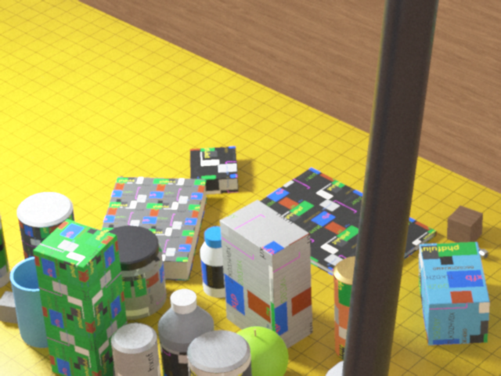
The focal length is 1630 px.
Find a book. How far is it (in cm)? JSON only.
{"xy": [162, 216], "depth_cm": 224.6}
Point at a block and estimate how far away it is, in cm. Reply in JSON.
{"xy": [464, 225], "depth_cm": 219.7}
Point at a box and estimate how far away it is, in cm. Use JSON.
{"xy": [81, 298], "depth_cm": 193.5}
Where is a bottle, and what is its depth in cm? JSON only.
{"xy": [181, 331], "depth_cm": 193.3}
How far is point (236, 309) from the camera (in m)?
2.084
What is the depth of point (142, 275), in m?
2.077
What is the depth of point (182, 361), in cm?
194.9
